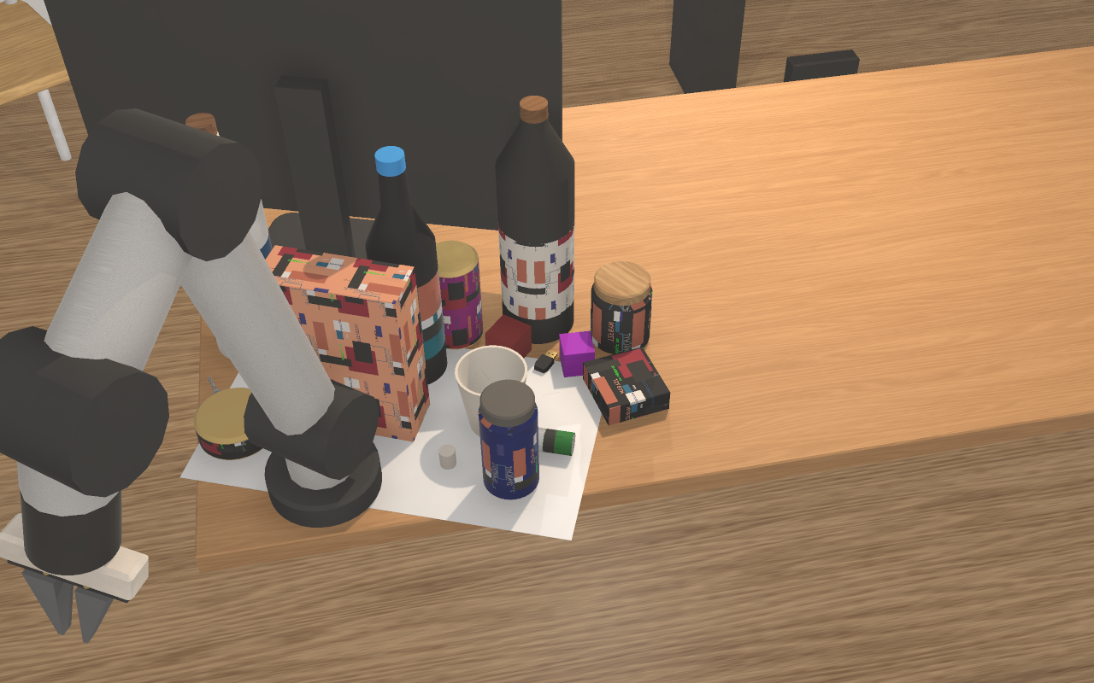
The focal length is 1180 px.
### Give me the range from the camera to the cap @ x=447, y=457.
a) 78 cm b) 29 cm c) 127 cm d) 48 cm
c)

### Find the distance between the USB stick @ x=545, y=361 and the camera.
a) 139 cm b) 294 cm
a)

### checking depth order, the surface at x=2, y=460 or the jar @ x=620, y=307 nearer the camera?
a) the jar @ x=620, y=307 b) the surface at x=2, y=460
a)

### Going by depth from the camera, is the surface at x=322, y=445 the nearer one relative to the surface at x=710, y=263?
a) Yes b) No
a)

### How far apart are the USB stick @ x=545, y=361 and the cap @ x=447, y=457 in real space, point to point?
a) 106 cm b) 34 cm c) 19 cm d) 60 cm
c)

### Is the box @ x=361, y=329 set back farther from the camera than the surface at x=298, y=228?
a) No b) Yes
a)

